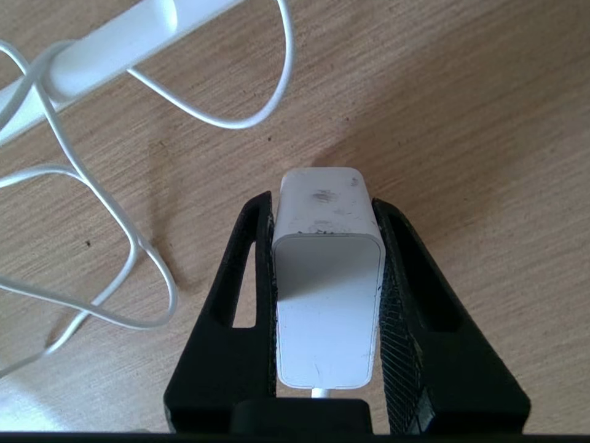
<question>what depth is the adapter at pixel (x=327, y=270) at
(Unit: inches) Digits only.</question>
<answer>4.1</answer>
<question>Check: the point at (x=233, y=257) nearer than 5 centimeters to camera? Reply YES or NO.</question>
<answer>NO</answer>
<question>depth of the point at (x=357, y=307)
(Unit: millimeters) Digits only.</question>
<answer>109</answer>
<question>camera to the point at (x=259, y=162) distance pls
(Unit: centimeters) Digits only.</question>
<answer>14.6</answer>
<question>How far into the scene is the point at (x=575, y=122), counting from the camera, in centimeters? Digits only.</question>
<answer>13.3</answer>
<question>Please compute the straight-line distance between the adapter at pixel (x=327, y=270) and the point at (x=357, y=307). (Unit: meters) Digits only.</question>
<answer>0.014</answer>
